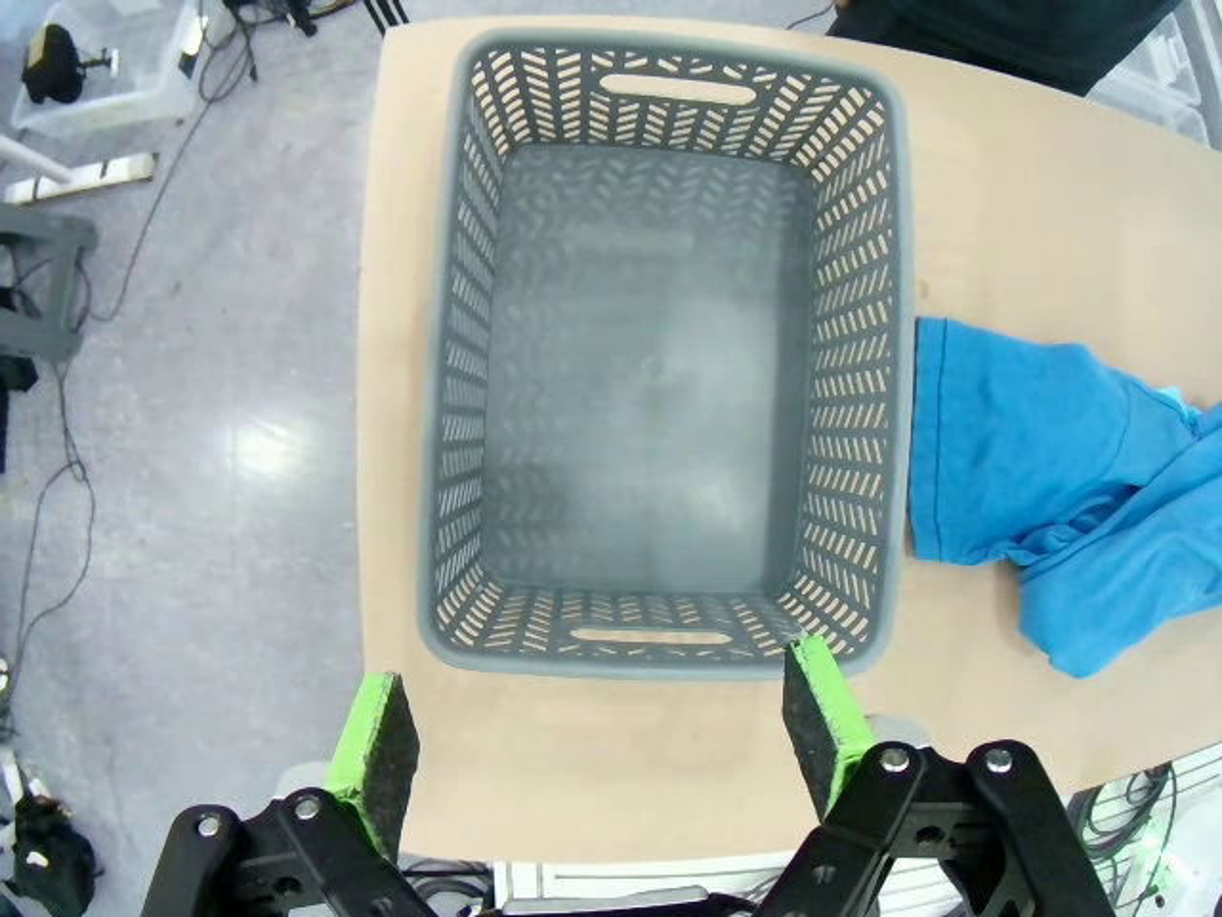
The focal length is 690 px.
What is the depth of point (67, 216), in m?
1.162
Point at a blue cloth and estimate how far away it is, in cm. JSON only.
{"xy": [1075, 472], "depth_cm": 39.1}
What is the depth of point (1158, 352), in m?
0.437
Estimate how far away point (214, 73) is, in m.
1.225
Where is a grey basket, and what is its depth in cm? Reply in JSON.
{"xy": [673, 390], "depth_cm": 42.1}
